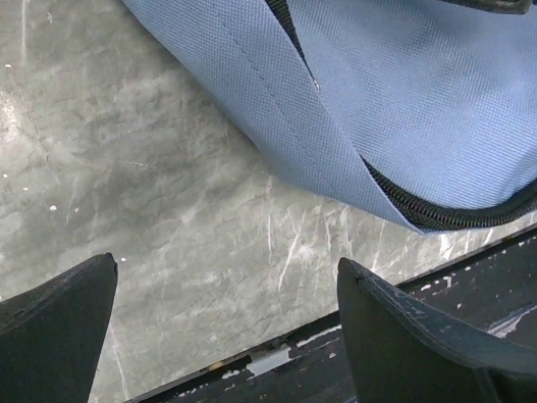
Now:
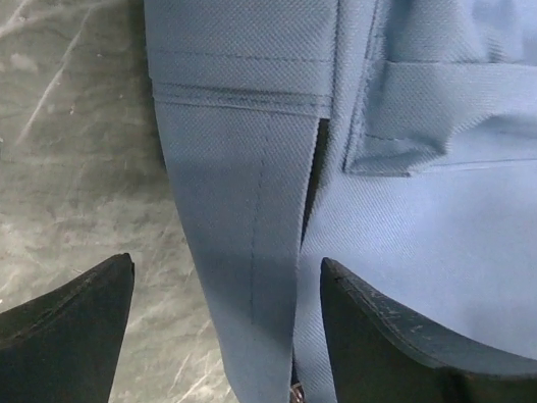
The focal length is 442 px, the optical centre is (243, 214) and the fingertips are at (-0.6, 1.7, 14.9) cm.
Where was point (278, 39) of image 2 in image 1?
out of view
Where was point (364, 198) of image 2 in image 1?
out of view
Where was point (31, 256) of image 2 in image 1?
[81, 161]
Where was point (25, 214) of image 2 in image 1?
[59, 124]
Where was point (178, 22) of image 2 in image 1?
out of view
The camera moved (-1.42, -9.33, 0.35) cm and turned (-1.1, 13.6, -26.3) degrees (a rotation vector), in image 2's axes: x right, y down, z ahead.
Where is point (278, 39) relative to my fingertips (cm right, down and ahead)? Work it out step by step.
Same point in image 1: out of view, so can't triangulate
Depth by eye ≈ 13.2 cm
Right of the camera = (x - centre x) * depth / focal length = (278 - 243) * 13.2 / 442 = 1.0 cm
Down from the camera = (y - centre y) * depth / focal length = (39 - 214) * 13.2 / 442 = -5.2 cm
Offset = (right, down, depth) - fingertips = (1.0, -5.2, 13.2) - (-0.6, 1.7, 14.9) = (1.6, -6.9, -1.7) cm
Between the fingers? no
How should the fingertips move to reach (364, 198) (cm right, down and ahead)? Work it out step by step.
Same point in image 1: out of view, so can't triangulate
Depth by eye ≈ 16.6 cm
Right of the camera = (x - centre x) * depth / focal length = (364 - 243) * 16.6 / 442 = 4.5 cm
Down from the camera = (y - centre y) * depth / focal length = (198 - 214) * 16.6 / 442 = -0.6 cm
Offset = (right, down, depth) - fingertips = (4.5, -0.6, 16.6) - (-0.6, 1.7, 14.9) = (5.1, -2.3, 1.7) cm
Between the fingers? no
